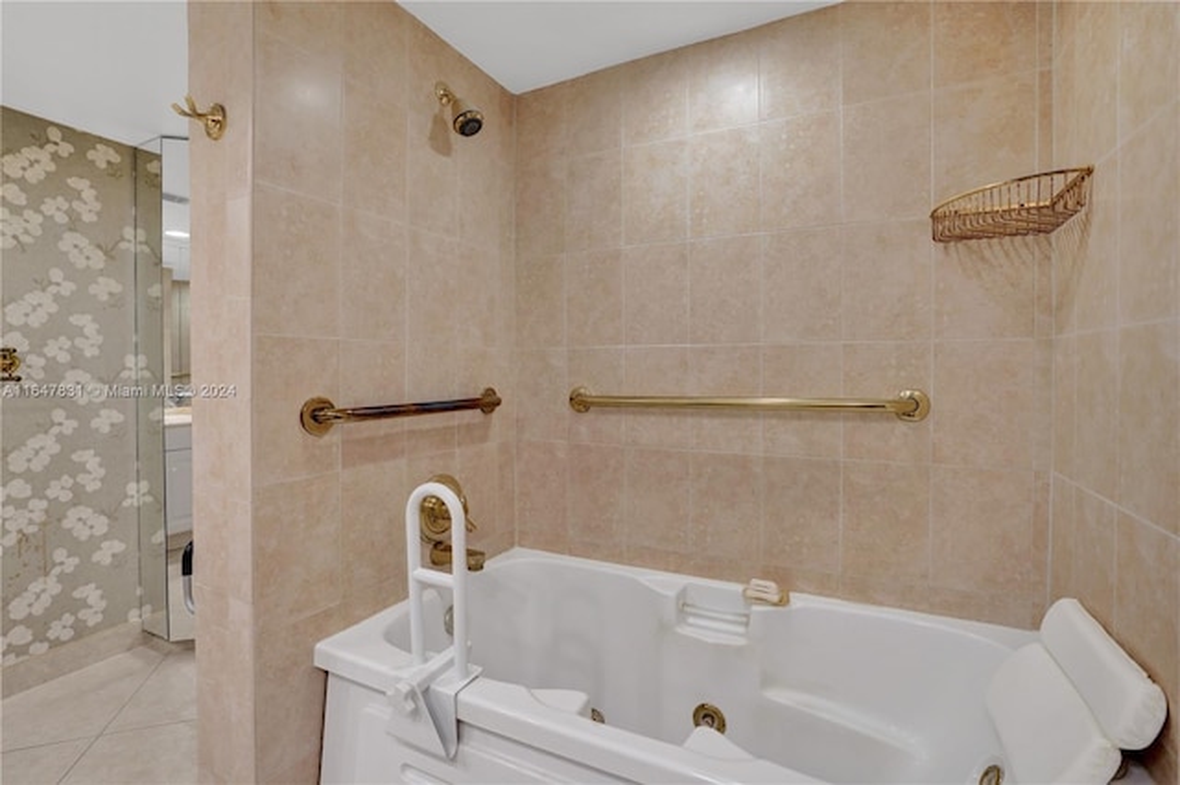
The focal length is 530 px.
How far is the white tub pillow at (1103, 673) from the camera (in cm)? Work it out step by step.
Edges: (1043, 617), (1157, 738)
Physical size ≈ 26.9 cm
Size in pixels = √((1157 - 1043)² + (738 - 617)²) = 166 px
Depth = focal length · physical size / size in pixels = 530 · 26.9 / 166 = 85.9 cm
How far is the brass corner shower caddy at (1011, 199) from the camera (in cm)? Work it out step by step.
Edges: (929, 219), (1089, 196)
Physical size ≈ 38.4 cm
Size in pixels = √((1089 - 929)² + (219 - 196)²) = 162 px
Depth = focal length · physical size / size in pixels = 530 · 38.4 / 162 = 125.6 cm
